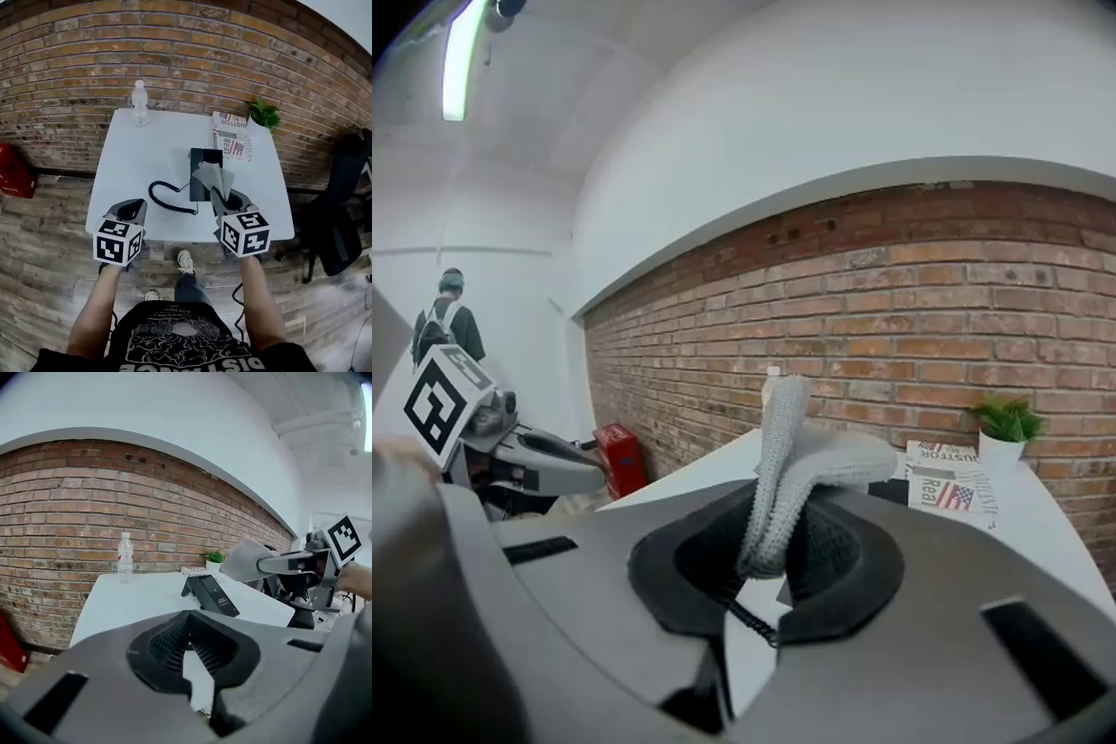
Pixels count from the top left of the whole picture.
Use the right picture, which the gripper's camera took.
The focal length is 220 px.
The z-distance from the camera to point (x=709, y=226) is 64.6 centimeters.
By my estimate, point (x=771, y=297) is 67.5 centimeters from the camera.
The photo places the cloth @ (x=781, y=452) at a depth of 9.6 centimeters.
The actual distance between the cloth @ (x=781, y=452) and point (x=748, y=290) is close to 70.5 centimeters.
